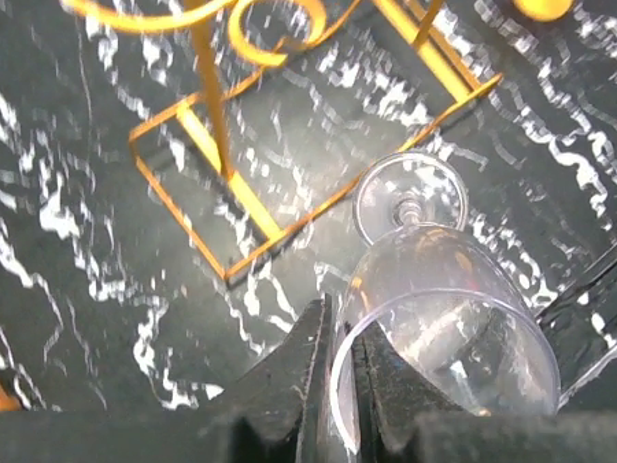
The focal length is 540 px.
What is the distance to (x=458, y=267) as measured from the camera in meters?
0.14

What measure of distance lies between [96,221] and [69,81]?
0.14m

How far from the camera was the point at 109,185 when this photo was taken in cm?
52.0

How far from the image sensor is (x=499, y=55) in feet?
1.94

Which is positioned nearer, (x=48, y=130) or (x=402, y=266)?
(x=402, y=266)

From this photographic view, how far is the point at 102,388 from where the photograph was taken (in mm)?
482

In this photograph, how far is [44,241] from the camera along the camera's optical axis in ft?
1.65

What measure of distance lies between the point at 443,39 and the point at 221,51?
240mm

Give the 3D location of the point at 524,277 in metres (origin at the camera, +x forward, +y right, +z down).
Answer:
(0.540, 0.224, 0.047)

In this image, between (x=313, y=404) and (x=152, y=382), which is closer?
(x=313, y=404)

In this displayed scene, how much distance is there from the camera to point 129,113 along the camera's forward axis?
0.54 metres

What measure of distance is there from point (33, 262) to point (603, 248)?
56.8 cm

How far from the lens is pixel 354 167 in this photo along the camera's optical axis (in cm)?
54.7

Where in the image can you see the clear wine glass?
[449, 315]

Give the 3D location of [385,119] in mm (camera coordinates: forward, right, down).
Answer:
(561, 82, -116)

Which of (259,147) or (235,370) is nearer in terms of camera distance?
(235,370)

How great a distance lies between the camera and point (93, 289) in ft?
1.64

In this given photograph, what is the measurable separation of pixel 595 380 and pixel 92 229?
0.52 m
